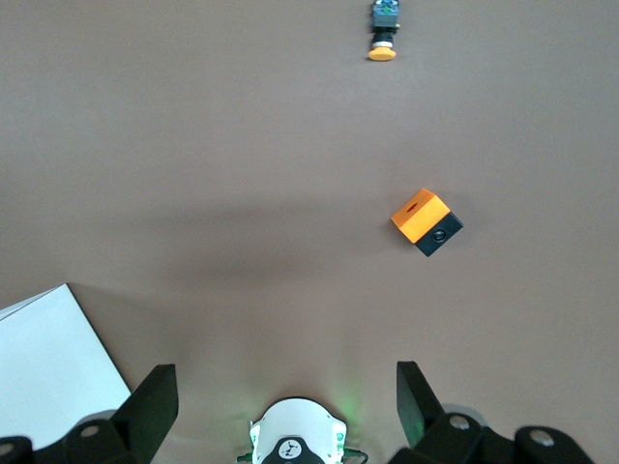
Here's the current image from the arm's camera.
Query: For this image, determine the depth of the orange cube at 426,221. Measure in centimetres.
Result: The depth is 54.5 centimetres.
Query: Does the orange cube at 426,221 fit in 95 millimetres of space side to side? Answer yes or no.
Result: Yes
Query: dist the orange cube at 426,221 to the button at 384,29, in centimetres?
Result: approx 28.0 centimetres
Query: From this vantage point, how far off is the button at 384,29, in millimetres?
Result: Its depth is about 526 millimetres.
